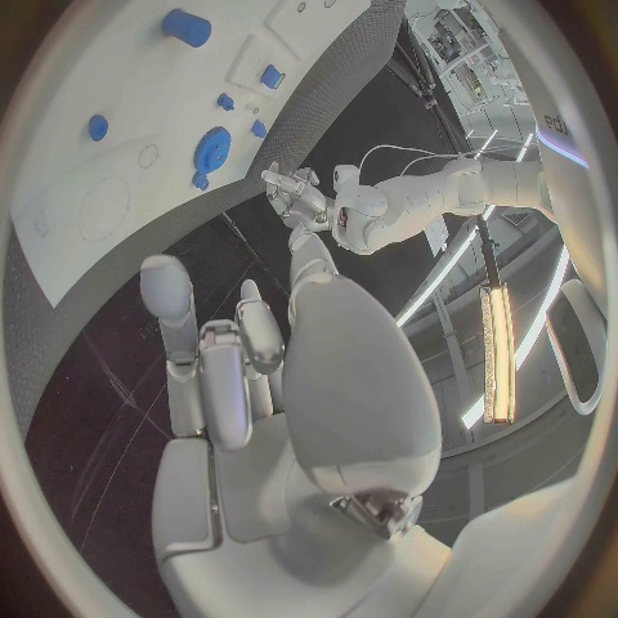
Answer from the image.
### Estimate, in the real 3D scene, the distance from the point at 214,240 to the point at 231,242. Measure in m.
0.110 m

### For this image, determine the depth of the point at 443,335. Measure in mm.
2168 mm

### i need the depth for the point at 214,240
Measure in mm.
893 mm

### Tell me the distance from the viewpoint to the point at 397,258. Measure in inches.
41.2 in

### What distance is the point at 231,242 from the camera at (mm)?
976 mm

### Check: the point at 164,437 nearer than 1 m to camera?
yes

